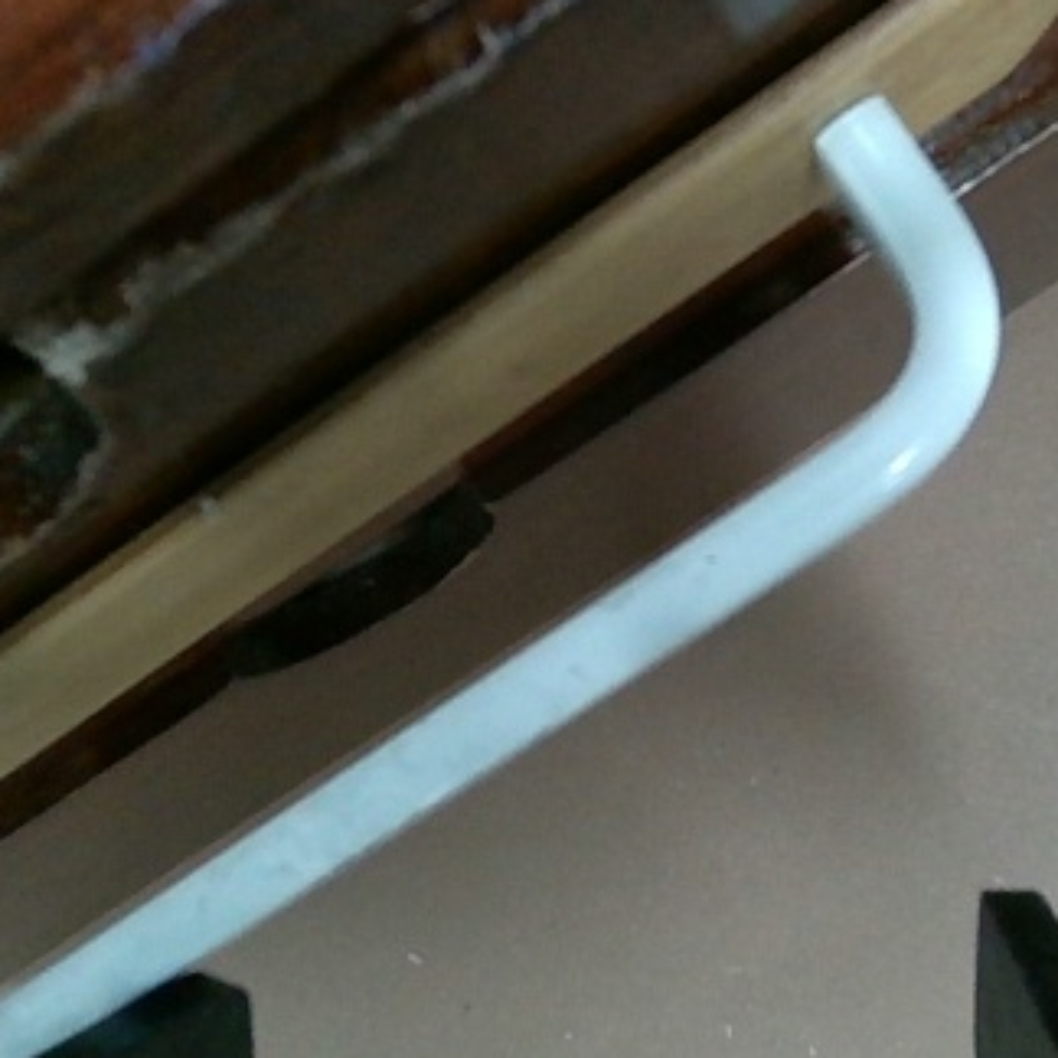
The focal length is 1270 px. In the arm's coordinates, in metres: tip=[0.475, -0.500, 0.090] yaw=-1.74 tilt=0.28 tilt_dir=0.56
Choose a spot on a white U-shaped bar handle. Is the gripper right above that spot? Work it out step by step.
White U-shaped bar handle: pixel (710, 582)
Where the gripper would land: (727, 833)
Offset right in the picture: about 0.027 m
Offset up in the picture: about 0.045 m
Picture right, in the arm's axes = (cos(yaw), sin(yaw)) = (cos(-1.74), sin(-1.74)) = (-0.168, -0.986)
Picture up, in the arm's axes = (-sin(yaw), cos(yaw)) = (0.986, -0.168)
Move = offset right * picture right + offset up * picture up = 0.027 * (-0.168, -0.986) + 0.045 * (0.986, -0.168) = (0.040, -0.034) m
Target = tip + move = (0.475, -0.500) + (0.040, -0.034) = (0.515, -0.534) m
Length of the move = sqrt(0.040^2 + (-0.034)^2) = 0.052 m
Lined up (within 0.02 m)? 0.052 >= 0.02, so no
